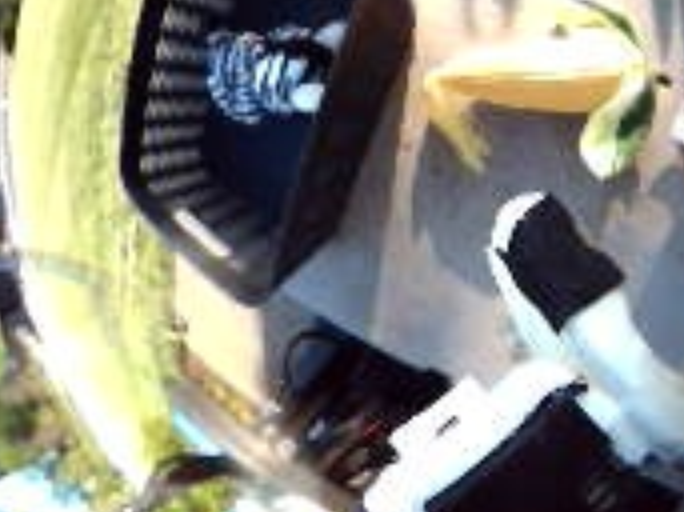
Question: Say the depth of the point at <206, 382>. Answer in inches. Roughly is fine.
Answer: ~85 inches

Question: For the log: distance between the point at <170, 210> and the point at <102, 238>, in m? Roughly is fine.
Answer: ~2.74 meters

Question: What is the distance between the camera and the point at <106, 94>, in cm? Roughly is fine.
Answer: ~161 centimeters

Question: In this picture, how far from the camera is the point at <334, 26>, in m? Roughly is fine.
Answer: ~0.26 meters

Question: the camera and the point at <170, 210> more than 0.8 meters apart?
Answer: no

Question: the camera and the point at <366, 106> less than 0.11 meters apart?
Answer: no

